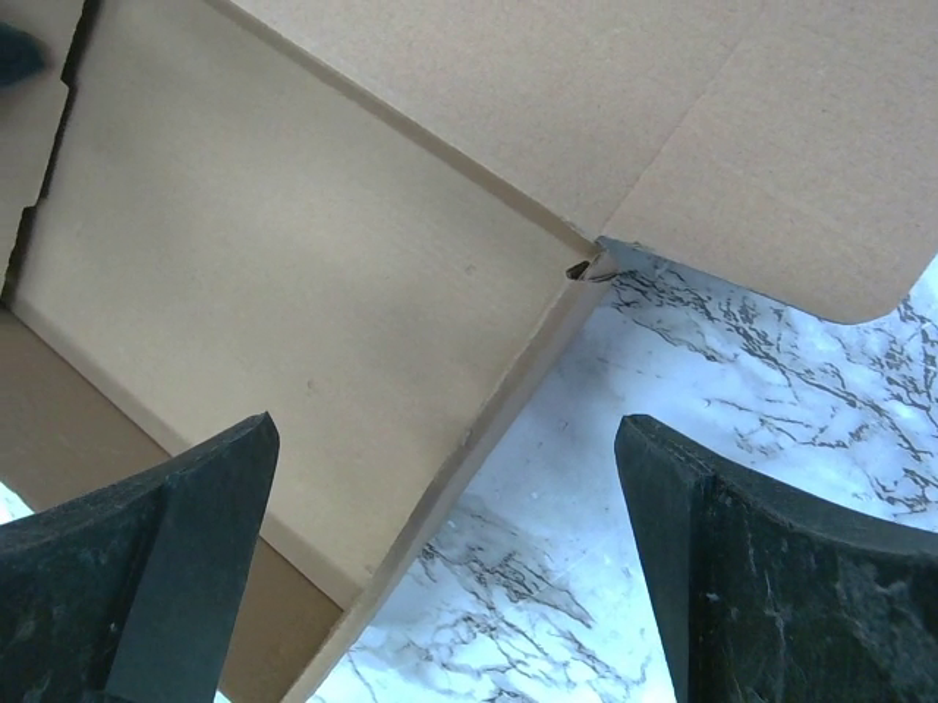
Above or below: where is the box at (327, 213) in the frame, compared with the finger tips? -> The box at (327, 213) appears above the finger tips in the frame.
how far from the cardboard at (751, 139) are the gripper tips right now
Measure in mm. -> The gap is 96mm.
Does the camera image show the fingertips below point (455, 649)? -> No.
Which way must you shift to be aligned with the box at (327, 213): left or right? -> Easy: left.
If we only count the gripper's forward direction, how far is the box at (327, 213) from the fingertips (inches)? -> The box at (327, 213) is 3.9in ahead.
